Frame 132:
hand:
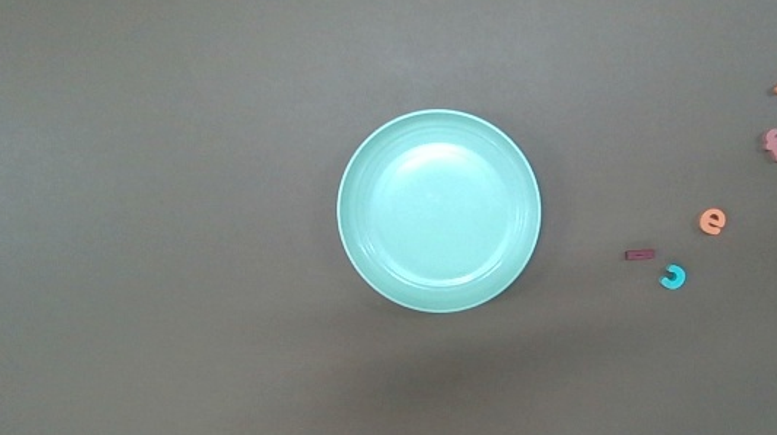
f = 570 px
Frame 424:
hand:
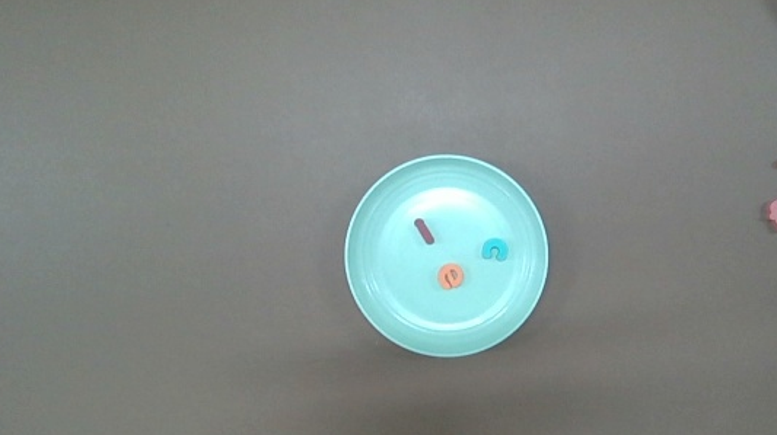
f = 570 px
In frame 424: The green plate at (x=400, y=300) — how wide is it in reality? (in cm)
19.8
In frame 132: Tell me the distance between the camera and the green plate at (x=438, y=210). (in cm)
56.5
